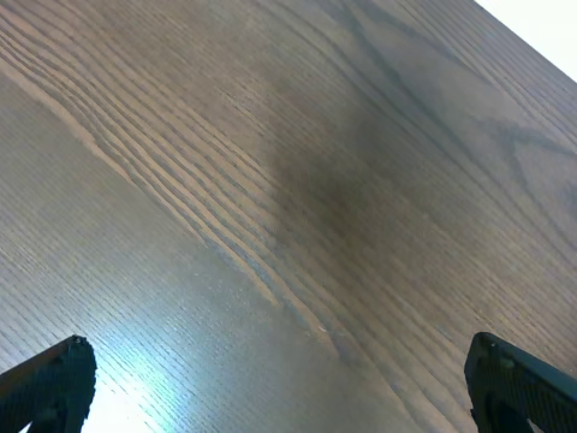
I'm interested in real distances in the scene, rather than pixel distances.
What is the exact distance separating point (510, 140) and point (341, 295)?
0.218 metres

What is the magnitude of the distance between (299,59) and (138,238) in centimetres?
21.1

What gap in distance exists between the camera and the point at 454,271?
0.340 m

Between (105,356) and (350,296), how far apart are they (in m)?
0.196

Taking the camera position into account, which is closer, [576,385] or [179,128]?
[576,385]

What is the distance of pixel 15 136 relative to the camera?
0.304m

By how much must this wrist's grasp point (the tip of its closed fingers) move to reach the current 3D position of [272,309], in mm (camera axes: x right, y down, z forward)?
(-8, 40, 216)

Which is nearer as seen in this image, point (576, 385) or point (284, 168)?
point (576, 385)

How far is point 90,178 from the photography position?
308mm

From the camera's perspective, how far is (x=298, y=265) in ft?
1.050

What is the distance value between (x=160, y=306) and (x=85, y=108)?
6.89 inches

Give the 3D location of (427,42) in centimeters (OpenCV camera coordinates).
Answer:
(13.2, -16.6, 37.7)

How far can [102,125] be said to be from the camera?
31.7cm

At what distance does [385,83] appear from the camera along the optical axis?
0.362 metres

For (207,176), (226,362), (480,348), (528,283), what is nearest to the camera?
(480,348)

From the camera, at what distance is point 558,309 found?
0.347 m

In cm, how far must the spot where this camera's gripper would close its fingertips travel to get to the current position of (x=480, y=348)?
4.9

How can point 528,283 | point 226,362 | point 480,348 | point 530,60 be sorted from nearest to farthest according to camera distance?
point 480,348 < point 226,362 < point 528,283 < point 530,60

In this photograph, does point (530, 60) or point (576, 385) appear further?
point (530, 60)

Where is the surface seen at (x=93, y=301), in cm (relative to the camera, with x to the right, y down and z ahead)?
(-15.0, 6.5, 29.1)

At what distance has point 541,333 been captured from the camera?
341 millimetres

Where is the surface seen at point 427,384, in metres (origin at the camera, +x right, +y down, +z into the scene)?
(0.112, 0.136, 0.319)

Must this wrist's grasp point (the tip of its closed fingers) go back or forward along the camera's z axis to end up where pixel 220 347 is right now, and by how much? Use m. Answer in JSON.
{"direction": "forward", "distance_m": 0.205}

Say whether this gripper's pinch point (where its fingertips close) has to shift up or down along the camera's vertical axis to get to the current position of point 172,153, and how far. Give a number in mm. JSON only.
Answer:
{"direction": "up", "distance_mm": 86}

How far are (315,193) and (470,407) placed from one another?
21.5 centimetres

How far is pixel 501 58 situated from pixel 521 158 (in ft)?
0.332

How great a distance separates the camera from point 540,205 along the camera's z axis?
0.363 m
